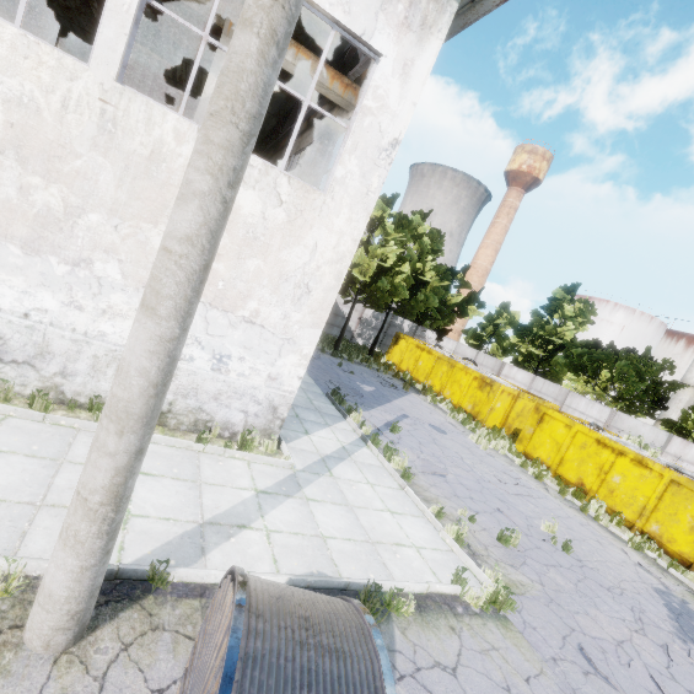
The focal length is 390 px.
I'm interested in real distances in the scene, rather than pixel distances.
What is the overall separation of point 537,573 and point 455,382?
16.2 meters

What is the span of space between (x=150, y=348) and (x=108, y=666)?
9.63 ft

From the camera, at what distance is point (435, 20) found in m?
7.47

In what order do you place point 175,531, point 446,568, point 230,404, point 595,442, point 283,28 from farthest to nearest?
1. point 595,442
2. point 230,404
3. point 446,568
4. point 175,531
5. point 283,28

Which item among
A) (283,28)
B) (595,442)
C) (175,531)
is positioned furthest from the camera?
(595,442)

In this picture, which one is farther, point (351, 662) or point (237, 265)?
point (237, 265)

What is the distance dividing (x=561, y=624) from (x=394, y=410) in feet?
34.4

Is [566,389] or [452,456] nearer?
[452,456]

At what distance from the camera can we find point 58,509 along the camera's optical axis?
4723mm

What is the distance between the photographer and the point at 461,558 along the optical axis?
7596 millimetres

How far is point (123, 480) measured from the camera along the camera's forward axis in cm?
310

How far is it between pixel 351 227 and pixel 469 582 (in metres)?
6.99

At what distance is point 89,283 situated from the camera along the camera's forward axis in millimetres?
6526

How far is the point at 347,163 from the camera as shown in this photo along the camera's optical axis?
24.9ft

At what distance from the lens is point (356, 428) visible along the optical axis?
12262mm

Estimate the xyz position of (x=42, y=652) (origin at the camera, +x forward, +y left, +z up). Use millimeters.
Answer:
(3229, 2617, -2627)

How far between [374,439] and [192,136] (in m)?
8.71

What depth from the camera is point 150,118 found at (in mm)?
6236

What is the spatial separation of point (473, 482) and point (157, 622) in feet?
34.1

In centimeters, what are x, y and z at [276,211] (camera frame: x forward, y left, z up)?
(735, 132, 251)

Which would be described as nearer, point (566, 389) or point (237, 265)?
point (237, 265)

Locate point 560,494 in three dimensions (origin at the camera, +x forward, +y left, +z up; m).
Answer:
(15.02, -8.05, -5.59)

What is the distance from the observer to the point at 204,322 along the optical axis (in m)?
7.41
